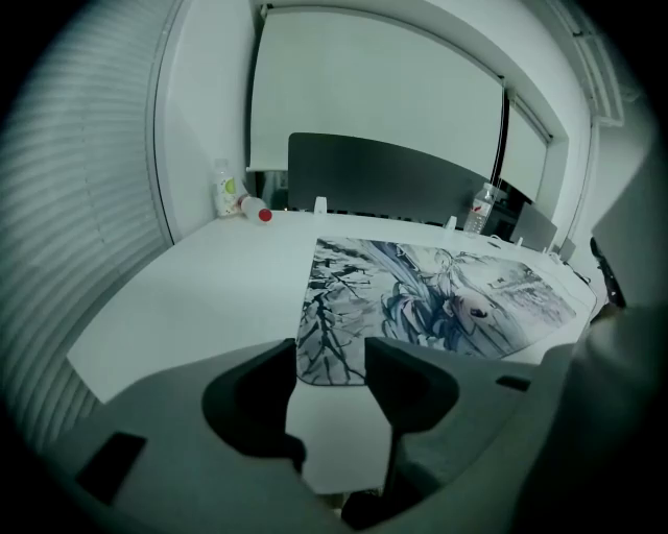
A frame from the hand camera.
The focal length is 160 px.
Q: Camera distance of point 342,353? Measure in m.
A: It's 0.137 meters away.
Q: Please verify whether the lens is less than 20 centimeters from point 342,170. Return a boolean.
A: false
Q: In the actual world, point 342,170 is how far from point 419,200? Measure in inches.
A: Roughly 11.5 inches.
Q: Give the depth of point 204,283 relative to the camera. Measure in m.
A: The camera is 0.195 meters from point 204,283.
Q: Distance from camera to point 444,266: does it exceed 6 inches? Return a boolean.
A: true
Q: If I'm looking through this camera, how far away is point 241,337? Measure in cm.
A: Approximately 13.8 centimeters.
